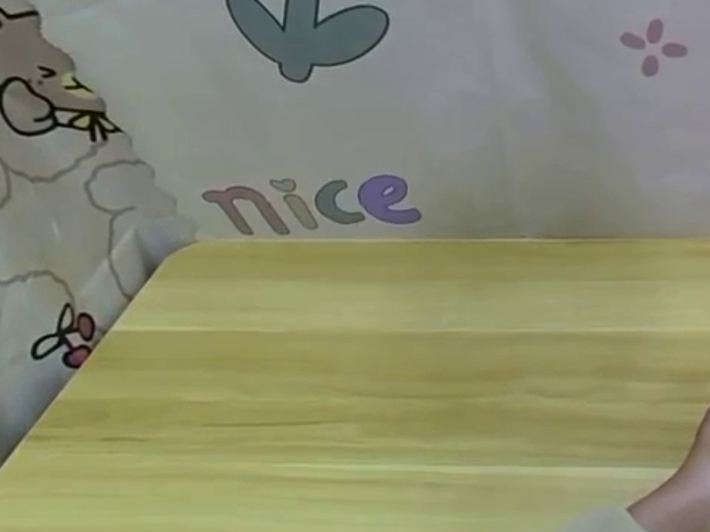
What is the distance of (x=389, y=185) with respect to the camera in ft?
2.147

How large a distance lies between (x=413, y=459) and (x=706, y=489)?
214 mm

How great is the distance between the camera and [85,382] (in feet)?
2.132

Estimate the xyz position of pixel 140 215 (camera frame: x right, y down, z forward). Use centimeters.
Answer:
(-19.1, -5.4, 74.4)

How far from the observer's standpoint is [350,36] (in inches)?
21.21

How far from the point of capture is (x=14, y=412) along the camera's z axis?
637 millimetres

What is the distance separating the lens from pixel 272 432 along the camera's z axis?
0.548 m

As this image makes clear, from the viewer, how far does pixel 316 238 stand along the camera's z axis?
73.5 cm

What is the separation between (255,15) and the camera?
0.552 m

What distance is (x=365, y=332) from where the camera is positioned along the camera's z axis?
2.010 feet

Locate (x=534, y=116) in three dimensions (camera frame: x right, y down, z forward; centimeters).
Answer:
(14.4, -13.9, 55.3)

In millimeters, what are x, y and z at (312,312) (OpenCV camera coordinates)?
(-34, 46, 650)

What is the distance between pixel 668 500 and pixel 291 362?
0.338 meters

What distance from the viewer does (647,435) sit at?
46.1cm
